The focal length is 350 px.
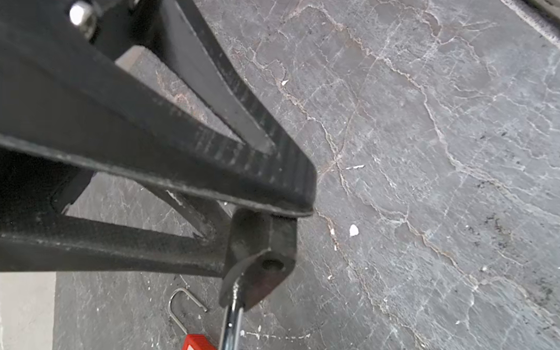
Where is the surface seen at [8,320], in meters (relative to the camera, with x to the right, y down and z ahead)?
(-0.457, 0.230, 0.521)

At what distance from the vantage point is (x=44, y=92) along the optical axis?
2.07 inches

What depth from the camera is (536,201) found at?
0.703 ft

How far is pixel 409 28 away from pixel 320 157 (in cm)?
11.0

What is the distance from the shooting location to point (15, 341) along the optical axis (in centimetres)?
51.5

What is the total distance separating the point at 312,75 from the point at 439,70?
0.108 m

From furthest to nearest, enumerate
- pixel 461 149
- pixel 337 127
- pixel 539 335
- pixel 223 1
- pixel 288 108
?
pixel 223 1, pixel 288 108, pixel 337 127, pixel 461 149, pixel 539 335

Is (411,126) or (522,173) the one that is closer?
(522,173)

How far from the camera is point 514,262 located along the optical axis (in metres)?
0.212

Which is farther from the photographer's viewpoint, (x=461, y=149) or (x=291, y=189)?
(x=461, y=149)

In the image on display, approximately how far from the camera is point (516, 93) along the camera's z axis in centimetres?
23.5

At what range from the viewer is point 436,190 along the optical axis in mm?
245

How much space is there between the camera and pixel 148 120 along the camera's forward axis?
63 millimetres

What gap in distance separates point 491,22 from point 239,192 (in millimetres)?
244

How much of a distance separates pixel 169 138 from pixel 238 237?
0.114 feet

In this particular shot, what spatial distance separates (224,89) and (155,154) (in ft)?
0.108

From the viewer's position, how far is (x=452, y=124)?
250 millimetres

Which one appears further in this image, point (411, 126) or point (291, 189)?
point (411, 126)

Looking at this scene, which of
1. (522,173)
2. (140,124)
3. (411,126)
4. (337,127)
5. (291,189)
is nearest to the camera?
(140,124)

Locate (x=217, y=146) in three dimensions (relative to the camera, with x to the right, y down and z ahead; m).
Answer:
(-0.014, -0.006, 0.073)

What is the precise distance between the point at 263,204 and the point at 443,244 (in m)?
0.185

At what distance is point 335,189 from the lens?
11.37 inches

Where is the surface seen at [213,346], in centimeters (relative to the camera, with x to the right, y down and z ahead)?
(-6.3, 14.8, 31.9)
